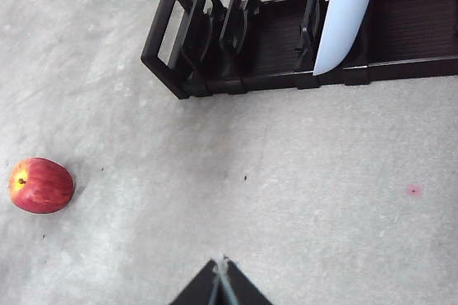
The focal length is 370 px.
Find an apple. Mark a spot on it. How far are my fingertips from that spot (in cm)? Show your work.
Where the fingertips would meet: pixel (224, 267), depth ≈ 13.4 cm
Apple: pixel (41, 186), depth ≈ 46.2 cm
Ahead = object depth - fingertip depth = 46.2 - 13.4 = 32.8 cm
Right of the fingertips ≈ -22.7 cm
Down from the fingertips ≈ -3.8 cm
Straight-line distance = √(ahead² + right² + down²) = √(32.8² + (-22.7)² + (-3.8)²) = 40.1 cm
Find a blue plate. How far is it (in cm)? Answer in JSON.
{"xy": [340, 34], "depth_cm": 27.4}
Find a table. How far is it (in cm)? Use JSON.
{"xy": [284, 214], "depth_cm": 36.1}
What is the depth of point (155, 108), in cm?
49.2
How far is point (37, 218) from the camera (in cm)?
52.4
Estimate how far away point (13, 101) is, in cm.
66.1
